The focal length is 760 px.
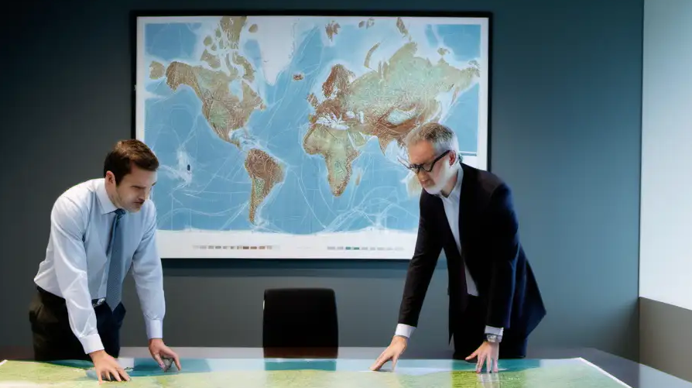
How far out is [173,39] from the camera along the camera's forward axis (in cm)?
485

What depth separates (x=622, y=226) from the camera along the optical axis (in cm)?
505

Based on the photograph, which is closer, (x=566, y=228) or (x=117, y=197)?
(x=117, y=197)

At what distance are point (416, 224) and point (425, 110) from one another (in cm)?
73

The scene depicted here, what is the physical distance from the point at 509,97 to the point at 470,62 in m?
0.34

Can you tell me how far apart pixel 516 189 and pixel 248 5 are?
6.80 ft

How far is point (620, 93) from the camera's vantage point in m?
5.06

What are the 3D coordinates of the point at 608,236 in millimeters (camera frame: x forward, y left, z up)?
(5040, -1686, -279)

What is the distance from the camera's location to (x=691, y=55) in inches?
187

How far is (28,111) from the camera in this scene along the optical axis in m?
4.80

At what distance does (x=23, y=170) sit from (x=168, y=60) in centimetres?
117

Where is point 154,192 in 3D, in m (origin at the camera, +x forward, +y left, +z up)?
(4.82, 1.22, 0.01)

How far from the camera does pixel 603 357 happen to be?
306 centimetres

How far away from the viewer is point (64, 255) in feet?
8.88

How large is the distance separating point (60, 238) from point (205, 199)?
212 cm

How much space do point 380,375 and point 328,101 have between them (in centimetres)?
257

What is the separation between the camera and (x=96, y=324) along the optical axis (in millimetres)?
2731

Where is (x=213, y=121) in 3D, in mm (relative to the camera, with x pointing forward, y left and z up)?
(4841, 845, 456)

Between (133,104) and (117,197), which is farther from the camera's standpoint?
(133,104)

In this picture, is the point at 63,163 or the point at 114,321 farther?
the point at 63,163

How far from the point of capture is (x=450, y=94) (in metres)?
4.95
